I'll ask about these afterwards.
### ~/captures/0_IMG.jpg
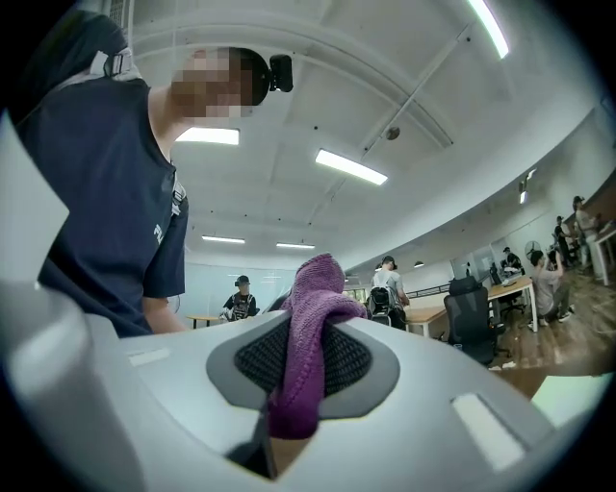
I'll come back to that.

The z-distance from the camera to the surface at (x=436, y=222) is 2.26 meters.
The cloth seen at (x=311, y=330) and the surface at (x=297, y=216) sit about 4.57 meters from each other.
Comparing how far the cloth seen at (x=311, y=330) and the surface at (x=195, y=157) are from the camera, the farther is the surface at (x=195, y=157).
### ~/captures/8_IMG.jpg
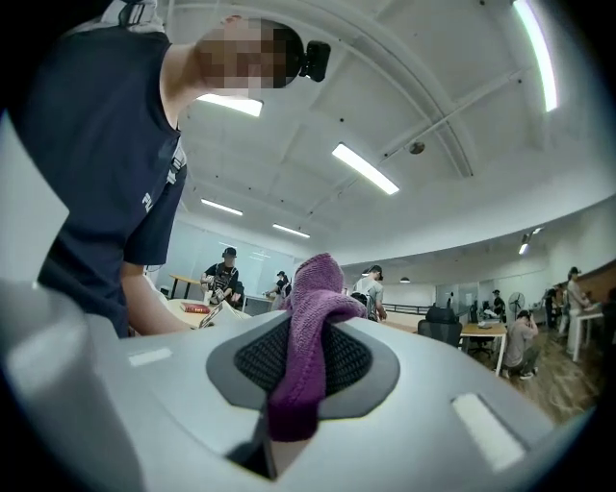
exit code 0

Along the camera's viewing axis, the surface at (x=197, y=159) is 2.84 meters out.
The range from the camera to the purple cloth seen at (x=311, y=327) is 0.08 meters.
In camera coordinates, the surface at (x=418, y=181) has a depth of 2.50 meters.
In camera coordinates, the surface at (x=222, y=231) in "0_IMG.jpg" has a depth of 4.95 meters.
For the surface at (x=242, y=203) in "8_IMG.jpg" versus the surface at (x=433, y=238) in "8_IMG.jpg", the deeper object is the surface at (x=242, y=203) in "8_IMG.jpg".
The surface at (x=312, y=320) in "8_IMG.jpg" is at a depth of 0.08 meters.
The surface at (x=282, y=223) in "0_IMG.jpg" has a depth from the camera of 4.87 meters.
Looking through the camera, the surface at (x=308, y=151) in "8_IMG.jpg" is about 2.54 meters away.
